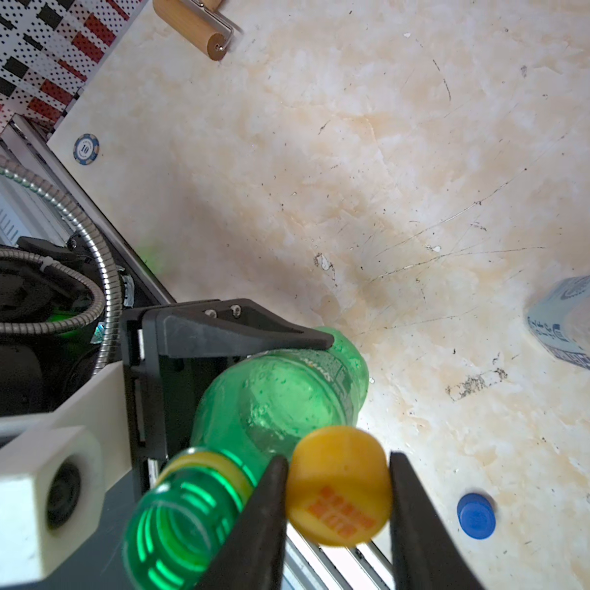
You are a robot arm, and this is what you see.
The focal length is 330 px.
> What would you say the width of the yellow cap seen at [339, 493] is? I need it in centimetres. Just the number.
2.6
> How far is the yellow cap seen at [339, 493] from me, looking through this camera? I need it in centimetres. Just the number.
8.1
